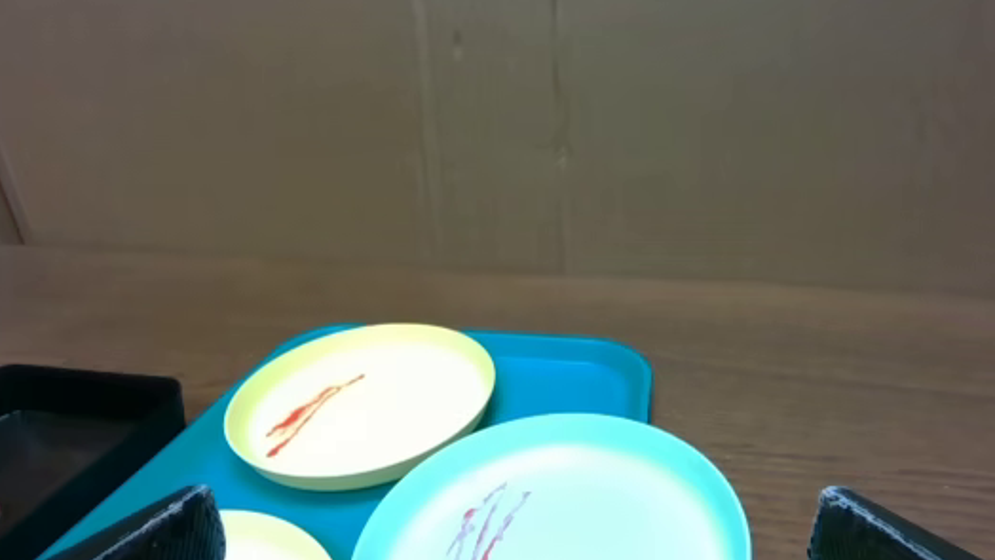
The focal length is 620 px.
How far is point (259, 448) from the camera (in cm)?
40.9
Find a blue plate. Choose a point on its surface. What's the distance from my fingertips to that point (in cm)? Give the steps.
Where the fingertips would meet: pixel (511, 520), depth ≈ 9.5 cm
Blue plate: pixel (563, 532), depth ≈ 32.5 cm
Forward = object depth - fingertip depth = 32.5 - 9.5 = 23.0 cm
Right of the fingertips ≈ 2.7 cm
Down from the fingertips ≈ 9.1 cm
Distance = √(forward² + right² + down²) = √(23.0² + 2.7² + 9.1²) = 24.9 cm
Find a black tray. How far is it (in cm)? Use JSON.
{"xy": [44, 431], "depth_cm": 45.1}
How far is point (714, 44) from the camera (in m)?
0.534
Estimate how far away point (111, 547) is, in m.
0.071
